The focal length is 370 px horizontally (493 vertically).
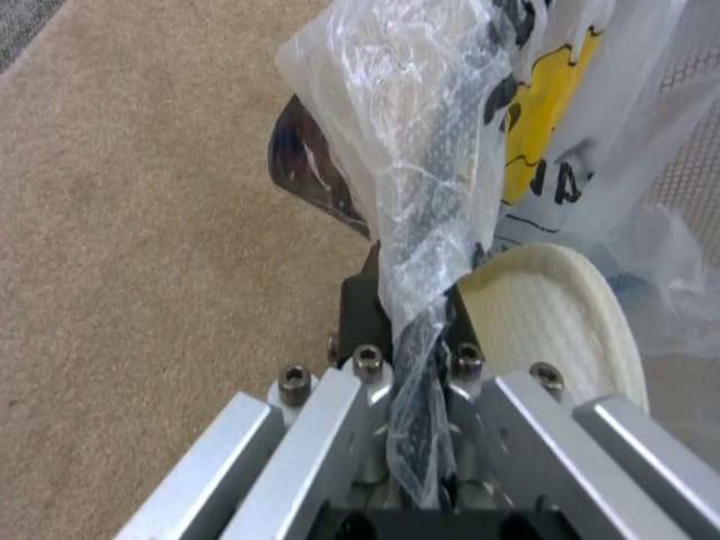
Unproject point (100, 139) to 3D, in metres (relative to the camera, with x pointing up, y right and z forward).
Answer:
(0.100, -0.262, 0.366)

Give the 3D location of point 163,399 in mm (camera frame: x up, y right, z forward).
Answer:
(-85, -172, 320)

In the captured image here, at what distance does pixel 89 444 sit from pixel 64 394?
40 mm

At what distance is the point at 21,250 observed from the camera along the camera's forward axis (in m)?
0.326

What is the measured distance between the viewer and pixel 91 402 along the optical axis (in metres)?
0.308

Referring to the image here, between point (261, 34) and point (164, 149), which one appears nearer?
point (164, 149)

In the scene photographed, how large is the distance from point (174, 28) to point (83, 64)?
0.097m

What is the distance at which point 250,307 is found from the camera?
0.355 m

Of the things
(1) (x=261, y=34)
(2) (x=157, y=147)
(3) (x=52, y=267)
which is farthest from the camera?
(1) (x=261, y=34)

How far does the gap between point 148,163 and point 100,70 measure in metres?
0.099

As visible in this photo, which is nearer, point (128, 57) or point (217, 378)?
point (217, 378)

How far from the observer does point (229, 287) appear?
0.356 m

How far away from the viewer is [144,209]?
35.8 cm

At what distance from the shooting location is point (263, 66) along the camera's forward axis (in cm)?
42.7

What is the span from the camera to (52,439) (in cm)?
29.6

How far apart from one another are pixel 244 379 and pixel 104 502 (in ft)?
0.421

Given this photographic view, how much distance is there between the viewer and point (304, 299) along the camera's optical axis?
368 mm

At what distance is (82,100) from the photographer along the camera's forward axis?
0.373 meters

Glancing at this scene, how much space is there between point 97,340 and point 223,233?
0.130m

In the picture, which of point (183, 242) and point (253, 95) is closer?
point (183, 242)

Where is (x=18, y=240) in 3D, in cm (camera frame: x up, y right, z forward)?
(2.1, -30.9, 32.8)

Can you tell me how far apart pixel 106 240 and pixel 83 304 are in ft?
0.159

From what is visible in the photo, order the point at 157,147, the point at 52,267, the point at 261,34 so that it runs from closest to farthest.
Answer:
1. the point at 52,267
2. the point at 157,147
3. the point at 261,34
